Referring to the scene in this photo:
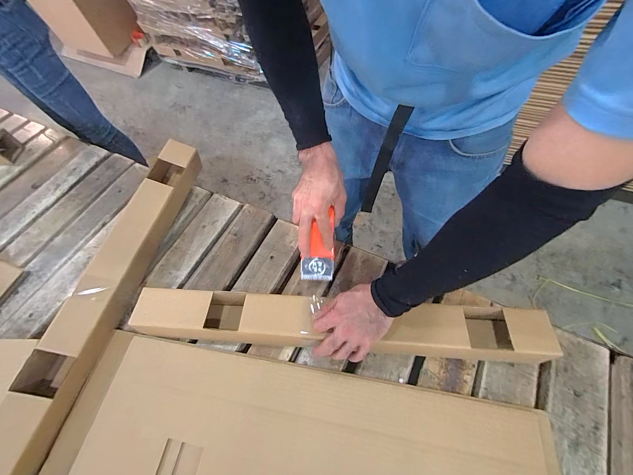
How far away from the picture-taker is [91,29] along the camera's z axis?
1745 millimetres

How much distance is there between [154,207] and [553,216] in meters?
0.686

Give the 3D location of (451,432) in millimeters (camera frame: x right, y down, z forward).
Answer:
(207, 298, 410)

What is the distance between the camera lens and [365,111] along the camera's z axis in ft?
1.564

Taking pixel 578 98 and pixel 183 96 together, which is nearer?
pixel 578 98

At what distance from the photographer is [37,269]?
0.631 metres

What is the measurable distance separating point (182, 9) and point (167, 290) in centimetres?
186.0

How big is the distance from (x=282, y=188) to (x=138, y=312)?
1.035m

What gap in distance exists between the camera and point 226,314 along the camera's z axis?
53.3cm

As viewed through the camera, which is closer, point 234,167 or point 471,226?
point 471,226

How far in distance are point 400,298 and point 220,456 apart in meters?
0.375

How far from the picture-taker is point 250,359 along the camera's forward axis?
19.23 inches

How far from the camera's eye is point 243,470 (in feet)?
1.330

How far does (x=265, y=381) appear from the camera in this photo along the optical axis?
1.544 feet

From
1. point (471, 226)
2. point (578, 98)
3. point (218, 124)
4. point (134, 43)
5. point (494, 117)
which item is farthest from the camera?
point (134, 43)

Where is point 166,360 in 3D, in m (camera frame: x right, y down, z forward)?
(-0.278, 0.228, 0.497)

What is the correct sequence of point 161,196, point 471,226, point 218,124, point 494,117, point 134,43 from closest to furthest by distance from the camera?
point 471,226, point 494,117, point 161,196, point 218,124, point 134,43

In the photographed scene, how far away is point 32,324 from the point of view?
0.570 meters

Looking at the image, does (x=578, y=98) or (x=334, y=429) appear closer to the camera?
(x=578, y=98)

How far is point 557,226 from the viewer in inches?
9.80

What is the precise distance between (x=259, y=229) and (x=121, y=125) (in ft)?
5.625

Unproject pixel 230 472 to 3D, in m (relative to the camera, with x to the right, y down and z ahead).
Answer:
(-0.131, 0.357, 0.407)

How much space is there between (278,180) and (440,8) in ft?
4.332
